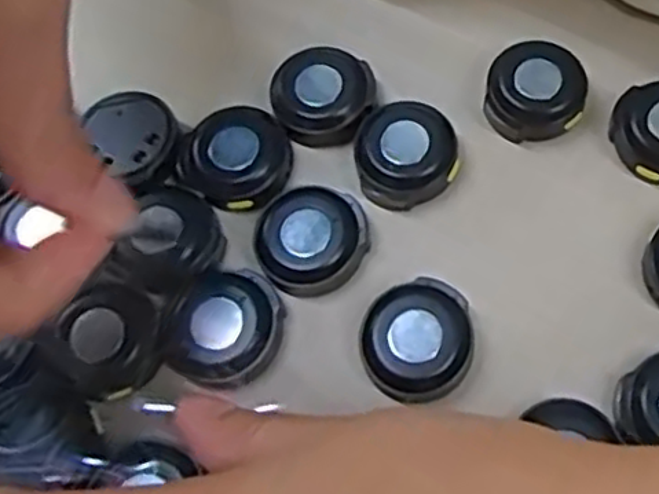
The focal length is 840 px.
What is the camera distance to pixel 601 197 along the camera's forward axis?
0.233m

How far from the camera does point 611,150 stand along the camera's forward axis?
23.6 cm

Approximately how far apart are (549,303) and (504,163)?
43 millimetres

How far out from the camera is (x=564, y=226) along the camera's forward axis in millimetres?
234

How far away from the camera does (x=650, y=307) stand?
219 mm

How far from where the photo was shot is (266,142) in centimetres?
24.2

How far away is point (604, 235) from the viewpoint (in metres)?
0.230

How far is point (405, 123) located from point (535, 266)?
0.180 feet

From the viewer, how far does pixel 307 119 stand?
0.247 meters

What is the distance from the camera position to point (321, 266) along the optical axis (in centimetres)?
22.9

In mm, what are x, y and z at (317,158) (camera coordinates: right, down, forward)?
(-3, -27, 249)

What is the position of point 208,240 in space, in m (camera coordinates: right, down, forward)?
(-0.033, -0.003, 0.244)

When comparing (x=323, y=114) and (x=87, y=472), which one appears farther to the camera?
(x=323, y=114)

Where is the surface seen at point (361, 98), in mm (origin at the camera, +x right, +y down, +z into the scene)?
(10, -44, 242)

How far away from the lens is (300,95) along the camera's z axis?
245 millimetres

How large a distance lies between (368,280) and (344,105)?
51 mm

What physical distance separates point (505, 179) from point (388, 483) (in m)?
0.117

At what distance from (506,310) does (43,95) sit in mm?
129

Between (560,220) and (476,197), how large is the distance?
2.5 centimetres
